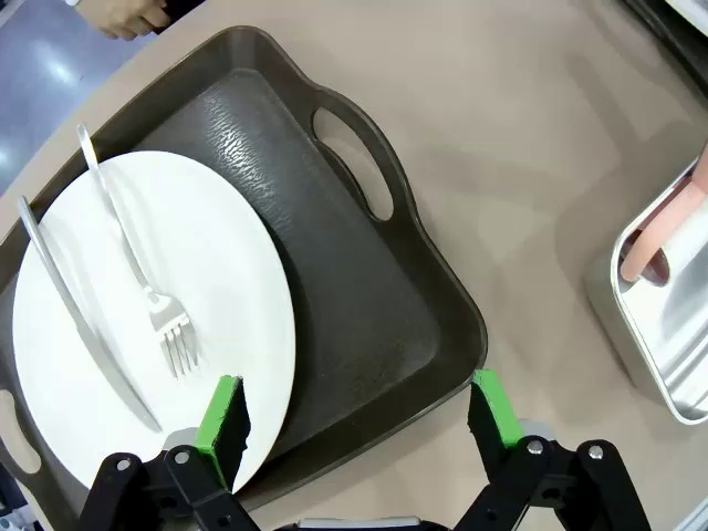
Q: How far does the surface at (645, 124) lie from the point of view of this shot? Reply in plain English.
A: Close to 22.9 cm.
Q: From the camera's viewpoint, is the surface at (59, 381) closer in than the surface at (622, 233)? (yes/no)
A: no
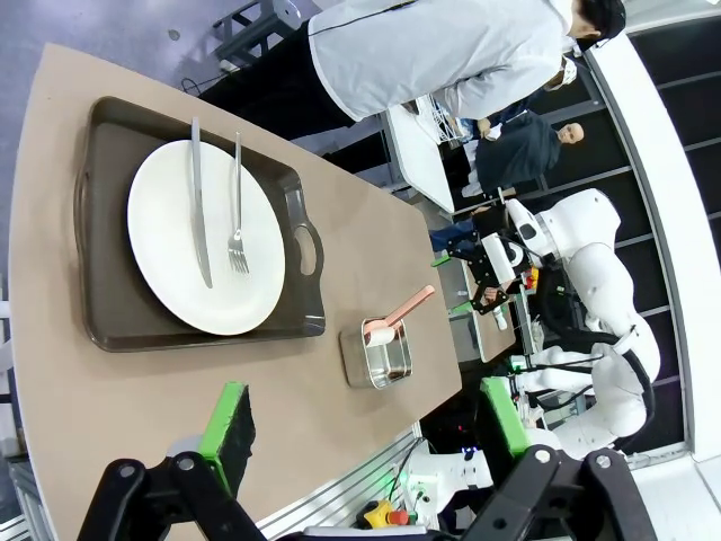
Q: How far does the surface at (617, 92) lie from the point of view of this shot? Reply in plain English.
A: Close to 336.2 cm.
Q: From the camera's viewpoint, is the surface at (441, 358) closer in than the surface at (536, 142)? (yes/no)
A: yes
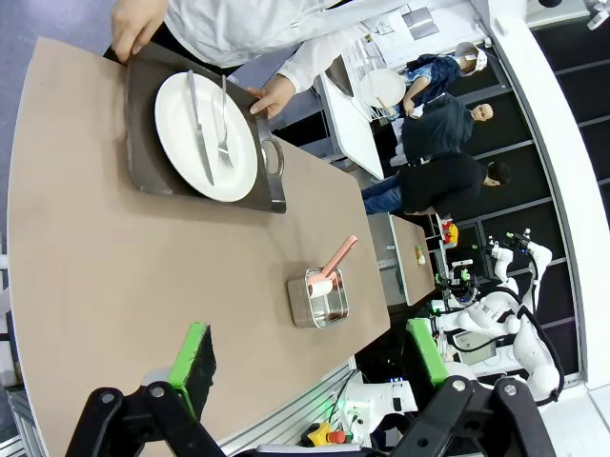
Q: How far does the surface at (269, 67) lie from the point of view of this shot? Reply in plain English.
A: Close to 287.5 cm.
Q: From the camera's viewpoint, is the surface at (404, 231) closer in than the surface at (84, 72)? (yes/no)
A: no
